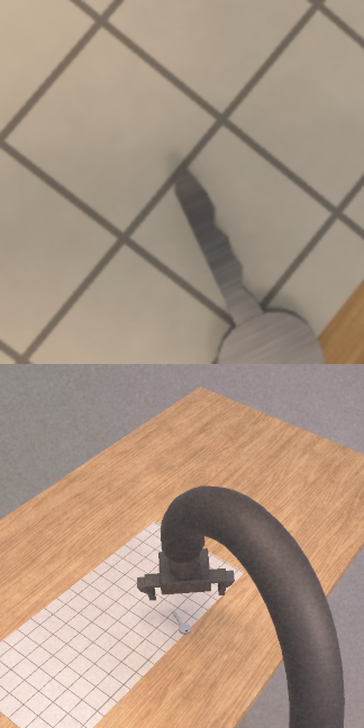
Input: Find the distance between the key located at (256, 331) and the camera. (Unit: inches) Just the number.
Output: 6.0
Input: Camera-to-point (247, 193) range in inches? Just the number.
Output: 6.0
Input: Camera-to-point (283, 176) range in inches? Just the number.
Output: 6.0
Input: What's the camera depth reading for point (198, 110) in inches? Just the number.
Output: 6.0
